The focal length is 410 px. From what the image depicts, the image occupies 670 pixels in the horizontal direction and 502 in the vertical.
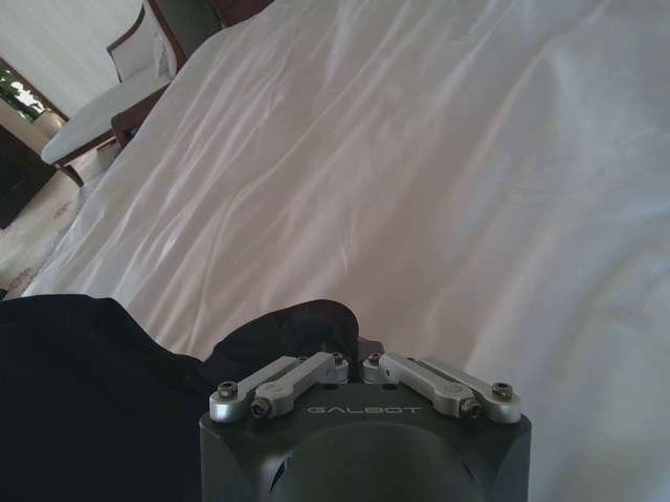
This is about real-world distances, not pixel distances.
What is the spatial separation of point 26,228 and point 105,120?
1.413 m

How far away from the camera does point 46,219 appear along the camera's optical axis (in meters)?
3.422

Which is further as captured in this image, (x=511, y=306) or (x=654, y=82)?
(x=654, y=82)

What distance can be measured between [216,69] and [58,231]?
2.683 meters

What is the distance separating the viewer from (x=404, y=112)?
0.469m

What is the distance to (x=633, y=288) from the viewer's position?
0.243 m

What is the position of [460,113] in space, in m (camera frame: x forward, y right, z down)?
(0.415, 0.132, -0.144)

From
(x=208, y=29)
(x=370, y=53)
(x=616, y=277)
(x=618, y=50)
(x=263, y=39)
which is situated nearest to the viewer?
(x=616, y=277)

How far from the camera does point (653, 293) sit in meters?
0.236

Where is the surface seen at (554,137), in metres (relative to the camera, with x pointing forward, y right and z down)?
(0.340, 0.187, -0.098)

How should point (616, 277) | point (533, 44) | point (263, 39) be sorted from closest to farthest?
point (616, 277), point (533, 44), point (263, 39)

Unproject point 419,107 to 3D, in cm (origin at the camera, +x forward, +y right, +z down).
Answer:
(46.0, 10.0, -16.6)

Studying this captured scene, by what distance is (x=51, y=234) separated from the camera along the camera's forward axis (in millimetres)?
3079

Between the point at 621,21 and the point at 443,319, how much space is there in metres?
0.330

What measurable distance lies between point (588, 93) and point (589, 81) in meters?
0.016

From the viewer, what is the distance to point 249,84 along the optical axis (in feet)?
2.624

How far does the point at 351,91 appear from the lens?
1.881 ft

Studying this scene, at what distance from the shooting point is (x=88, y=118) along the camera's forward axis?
319.4 cm

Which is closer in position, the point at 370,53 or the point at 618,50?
the point at 618,50

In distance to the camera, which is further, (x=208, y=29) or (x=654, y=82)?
(x=208, y=29)

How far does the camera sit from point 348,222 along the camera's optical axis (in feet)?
1.315

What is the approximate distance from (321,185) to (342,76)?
0.823ft

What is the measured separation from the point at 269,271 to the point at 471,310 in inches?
8.13
